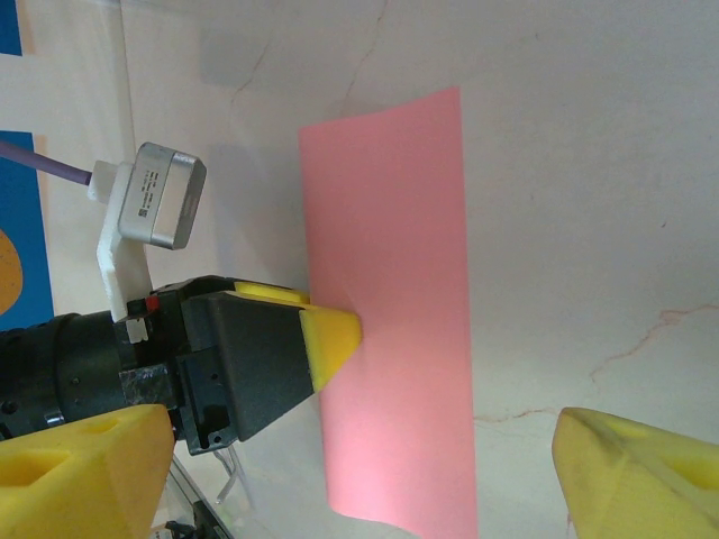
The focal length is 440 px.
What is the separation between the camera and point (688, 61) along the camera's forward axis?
0.348 ft

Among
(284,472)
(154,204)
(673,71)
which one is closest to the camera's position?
(673,71)

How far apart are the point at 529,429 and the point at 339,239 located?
0.428ft

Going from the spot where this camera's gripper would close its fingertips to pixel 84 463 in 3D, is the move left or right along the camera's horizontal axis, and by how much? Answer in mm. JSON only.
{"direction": "left", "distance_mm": 43}

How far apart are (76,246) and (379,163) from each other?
25.04 inches

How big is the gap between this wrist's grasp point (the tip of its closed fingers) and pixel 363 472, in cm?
16.5

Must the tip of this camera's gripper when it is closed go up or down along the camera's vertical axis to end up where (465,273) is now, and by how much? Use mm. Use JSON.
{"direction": "up", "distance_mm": 32}

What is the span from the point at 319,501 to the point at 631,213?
256 millimetres

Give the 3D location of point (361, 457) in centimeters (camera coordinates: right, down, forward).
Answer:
(0.2, 10.3, 24.1)

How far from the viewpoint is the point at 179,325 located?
0.192 metres

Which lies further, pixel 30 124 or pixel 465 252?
pixel 30 124

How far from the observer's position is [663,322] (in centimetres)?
11.6

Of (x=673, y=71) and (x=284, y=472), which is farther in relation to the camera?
(x=284, y=472)

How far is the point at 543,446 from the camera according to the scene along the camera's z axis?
0.149 m

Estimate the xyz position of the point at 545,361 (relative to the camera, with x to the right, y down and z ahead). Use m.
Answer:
(0.062, 0.030, 0.145)

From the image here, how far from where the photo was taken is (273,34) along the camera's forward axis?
0.899 feet

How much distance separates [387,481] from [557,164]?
0.172 m

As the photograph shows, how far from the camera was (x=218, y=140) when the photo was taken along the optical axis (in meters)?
0.371

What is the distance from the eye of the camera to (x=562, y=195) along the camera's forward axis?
135 millimetres

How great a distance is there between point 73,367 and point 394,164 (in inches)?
6.40

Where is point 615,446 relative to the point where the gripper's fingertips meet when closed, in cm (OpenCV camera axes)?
(4.2, -0.4, -2.1)

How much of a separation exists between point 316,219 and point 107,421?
7.18 inches

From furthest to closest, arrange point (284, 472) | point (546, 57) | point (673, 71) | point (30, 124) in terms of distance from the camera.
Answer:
point (30, 124) → point (284, 472) → point (546, 57) → point (673, 71)

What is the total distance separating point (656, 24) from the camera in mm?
111

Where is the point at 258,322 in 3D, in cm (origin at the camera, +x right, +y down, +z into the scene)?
(-4.0, 2.2, 17.9)

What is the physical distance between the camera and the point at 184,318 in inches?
7.07
